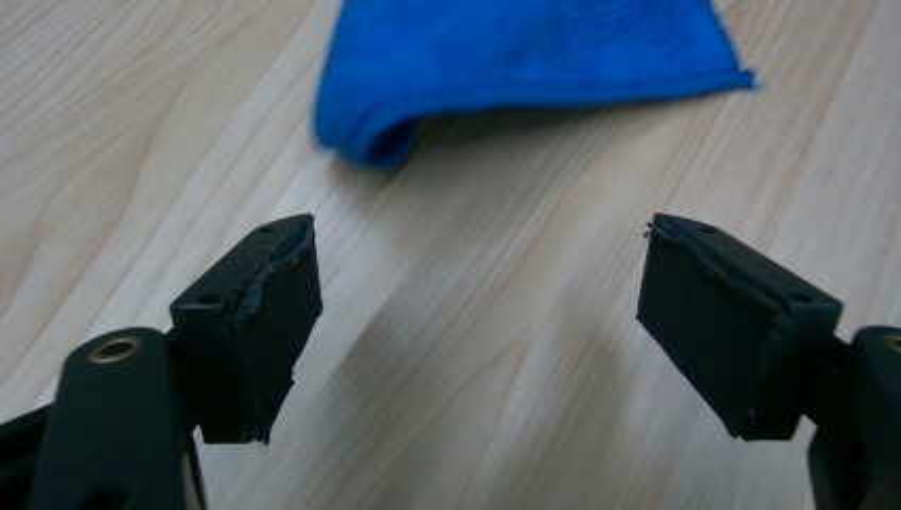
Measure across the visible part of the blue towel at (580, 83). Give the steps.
Physical size ≈ 13.4 cm
Opposite edges: (321, 83), (751, 83)
Size in the image = 751 − 321 = 430 px
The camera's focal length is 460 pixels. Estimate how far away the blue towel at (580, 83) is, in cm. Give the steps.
Depth = focal length × physical size ÷ size in the image = 460 × 13.4 ÷ 430 = 14.3 cm
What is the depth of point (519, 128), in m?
0.140
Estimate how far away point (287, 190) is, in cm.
13.3
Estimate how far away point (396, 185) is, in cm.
13.3
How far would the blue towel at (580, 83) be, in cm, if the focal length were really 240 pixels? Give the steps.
Depth = focal length × physical size ÷ size in the image = 240 × 13.4 ÷ 430 = 7.5 cm
